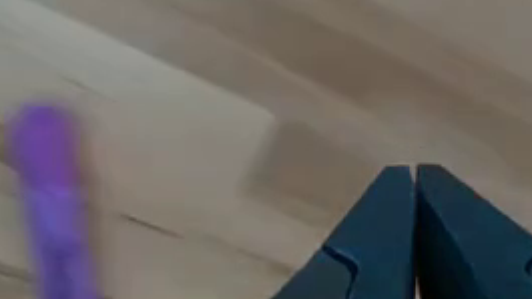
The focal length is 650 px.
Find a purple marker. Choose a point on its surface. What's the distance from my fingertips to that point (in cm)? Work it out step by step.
Where the fingertips would meet: at (420, 190), depth ≈ 10.9 cm
Purple marker: at (45, 137), depth ≈ 21.7 cm
Forward = object depth - fingertip depth = 21.7 - 10.9 = 10.8 cm
Right of the fingertips ≈ -11.5 cm
Down from the fingertips ≈ 0.1 cm
Straight-line distance = √(forward² + right² + down²) = √(10.8² + (-11.5)² + 0.1²) = 15.8 cm
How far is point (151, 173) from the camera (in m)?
0.23
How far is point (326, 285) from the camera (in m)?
0.07
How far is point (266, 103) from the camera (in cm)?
23.5
